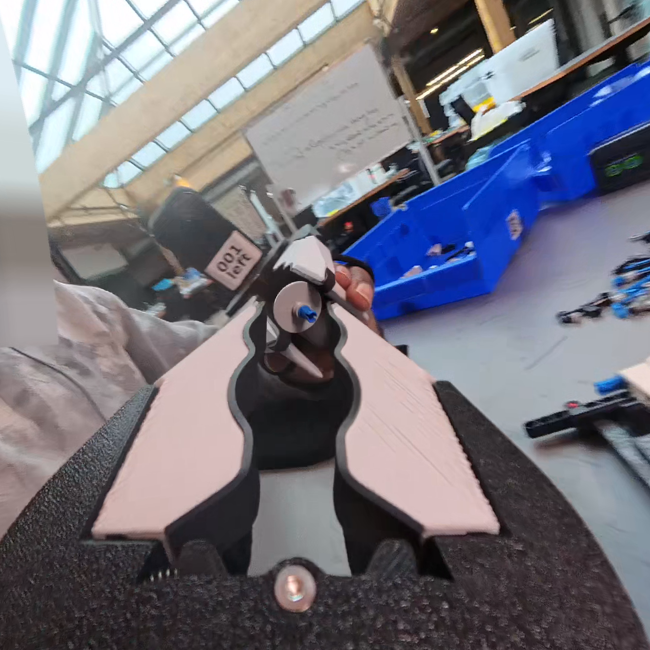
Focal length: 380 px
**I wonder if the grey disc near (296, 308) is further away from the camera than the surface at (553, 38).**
no

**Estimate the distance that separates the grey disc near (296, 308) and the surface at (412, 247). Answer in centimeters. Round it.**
57

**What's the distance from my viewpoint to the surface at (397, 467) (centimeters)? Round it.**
7

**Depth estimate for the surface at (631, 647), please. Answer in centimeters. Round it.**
5

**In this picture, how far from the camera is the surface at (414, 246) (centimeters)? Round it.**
71

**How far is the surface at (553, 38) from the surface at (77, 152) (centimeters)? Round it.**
546

